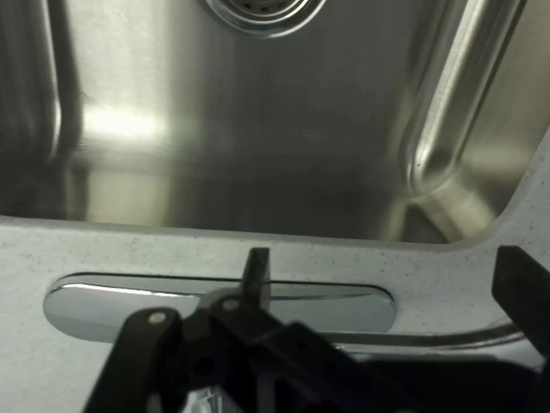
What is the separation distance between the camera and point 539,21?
0.291 meters

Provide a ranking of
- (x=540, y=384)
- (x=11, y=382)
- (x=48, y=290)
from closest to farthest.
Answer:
(x=540, y=384) < (x=48, y=290) < (x=11, y=382)

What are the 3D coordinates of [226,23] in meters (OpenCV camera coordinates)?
(-0.041, -0.155, 0.360)

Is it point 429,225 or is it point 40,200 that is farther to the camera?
point 429,225

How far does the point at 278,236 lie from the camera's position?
29.8 centimetres

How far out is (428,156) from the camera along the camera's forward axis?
1.318 ft

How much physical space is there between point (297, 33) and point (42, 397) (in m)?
0.374

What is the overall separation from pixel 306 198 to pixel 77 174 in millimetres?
205

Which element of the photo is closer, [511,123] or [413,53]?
[511,123]

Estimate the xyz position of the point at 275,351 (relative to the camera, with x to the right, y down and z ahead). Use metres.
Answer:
(0.000, 0.031, 0.089)

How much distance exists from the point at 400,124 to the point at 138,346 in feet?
1.199

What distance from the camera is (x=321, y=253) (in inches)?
11.81

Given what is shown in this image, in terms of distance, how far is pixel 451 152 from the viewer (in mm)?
384

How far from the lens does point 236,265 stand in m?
0.299

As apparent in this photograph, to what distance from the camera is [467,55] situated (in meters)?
0.362

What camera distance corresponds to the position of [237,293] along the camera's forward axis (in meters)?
0.121

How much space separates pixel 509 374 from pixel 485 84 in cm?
32.6
